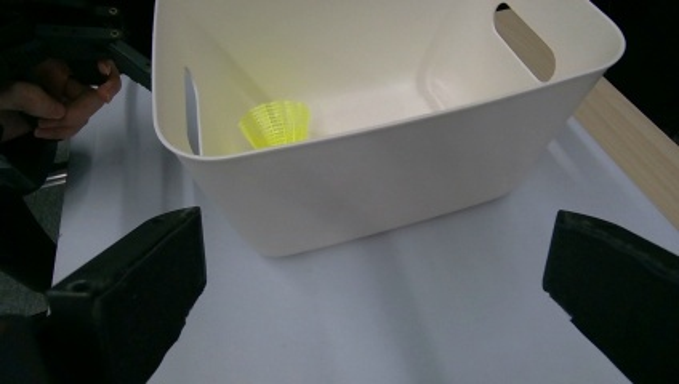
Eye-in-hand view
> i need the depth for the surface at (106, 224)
30.8 centimetres.
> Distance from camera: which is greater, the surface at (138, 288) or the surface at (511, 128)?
The surface at (511, 128).
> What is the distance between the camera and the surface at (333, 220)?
24.1 centimetres.
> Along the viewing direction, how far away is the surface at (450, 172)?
22.5 centimetres.
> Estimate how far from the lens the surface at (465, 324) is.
25.5 centimetres.
